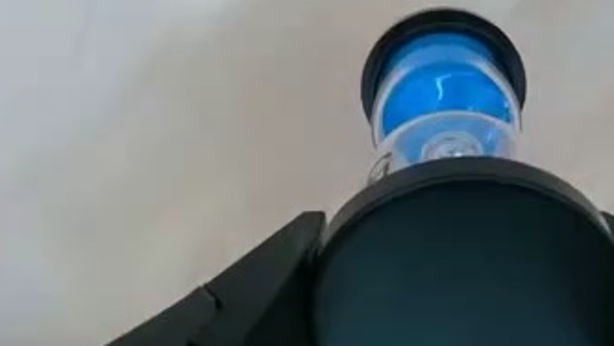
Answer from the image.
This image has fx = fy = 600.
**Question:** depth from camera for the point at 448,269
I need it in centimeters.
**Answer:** Looks like 8 centimeters.

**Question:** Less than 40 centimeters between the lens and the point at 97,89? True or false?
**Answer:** True

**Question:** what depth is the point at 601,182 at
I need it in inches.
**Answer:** About 10 inches from the camera.

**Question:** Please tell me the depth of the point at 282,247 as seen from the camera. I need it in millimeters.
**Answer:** Roughly 93 millimeters from the viewpoint.

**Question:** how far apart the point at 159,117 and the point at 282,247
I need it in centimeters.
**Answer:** My estimate is 16 centimeters.

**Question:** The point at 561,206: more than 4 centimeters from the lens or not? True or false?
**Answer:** True

